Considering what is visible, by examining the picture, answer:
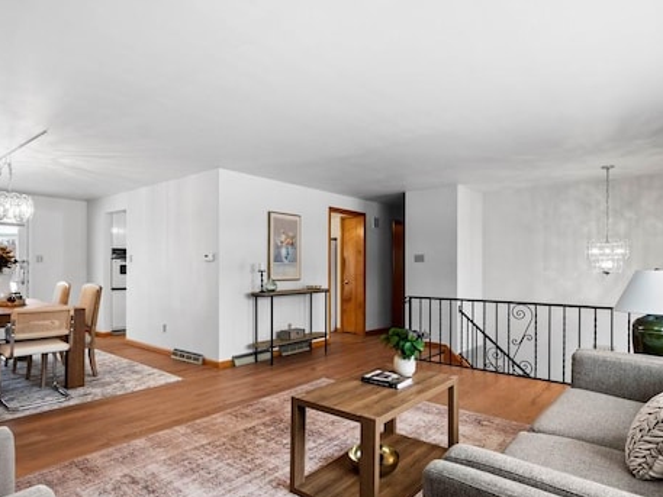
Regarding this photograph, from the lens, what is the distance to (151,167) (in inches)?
195

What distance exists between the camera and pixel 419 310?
6.76 metres

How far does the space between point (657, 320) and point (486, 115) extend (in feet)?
6.00

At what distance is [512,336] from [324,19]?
6.35 meters

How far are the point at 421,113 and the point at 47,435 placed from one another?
11.9 feet

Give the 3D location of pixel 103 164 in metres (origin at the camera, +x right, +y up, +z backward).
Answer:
(-2.58, 0.95, -4.75)

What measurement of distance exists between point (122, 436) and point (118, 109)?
236cm

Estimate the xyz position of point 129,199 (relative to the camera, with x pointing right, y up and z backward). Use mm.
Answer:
(-3110, 751, -6463)

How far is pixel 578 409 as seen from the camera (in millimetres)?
2316

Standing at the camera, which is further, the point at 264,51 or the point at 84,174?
the point at 84,174

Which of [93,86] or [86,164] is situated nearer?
[93,86]

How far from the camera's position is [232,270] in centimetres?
524

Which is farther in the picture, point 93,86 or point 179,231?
point 179,231

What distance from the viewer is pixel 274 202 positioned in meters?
5.86

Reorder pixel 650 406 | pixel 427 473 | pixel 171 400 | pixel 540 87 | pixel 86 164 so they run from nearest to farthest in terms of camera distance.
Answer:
pixel 427 473 < pixel 650 406 < pixel 540 87 < pixel 171 400 < pixel 86 164

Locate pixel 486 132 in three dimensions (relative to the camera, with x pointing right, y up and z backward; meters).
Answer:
(1.32, 0.99, -3.93)

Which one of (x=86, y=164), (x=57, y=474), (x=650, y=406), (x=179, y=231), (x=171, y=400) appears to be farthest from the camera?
(x=179, y=231)

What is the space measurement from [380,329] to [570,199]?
3.60 meters

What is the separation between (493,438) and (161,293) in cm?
451

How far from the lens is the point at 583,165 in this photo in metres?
5.38

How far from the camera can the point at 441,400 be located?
3831mm

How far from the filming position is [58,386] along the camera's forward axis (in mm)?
3951

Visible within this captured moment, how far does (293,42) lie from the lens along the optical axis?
2.29 m
